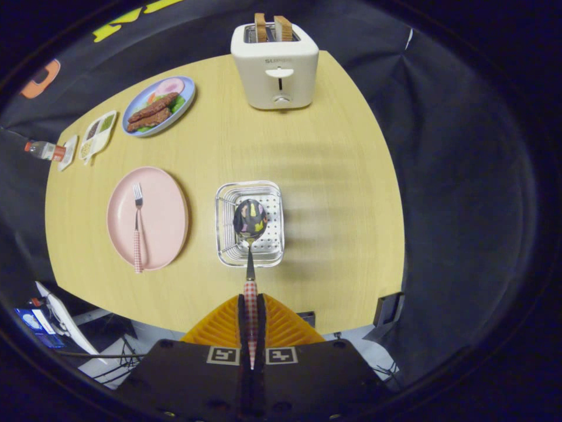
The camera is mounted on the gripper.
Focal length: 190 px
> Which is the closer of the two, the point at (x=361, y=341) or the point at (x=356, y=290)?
The point at (x=356, y=290)
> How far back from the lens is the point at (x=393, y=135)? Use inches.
Roughly 26.2 in
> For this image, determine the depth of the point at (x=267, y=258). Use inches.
Roughly 11.2 in
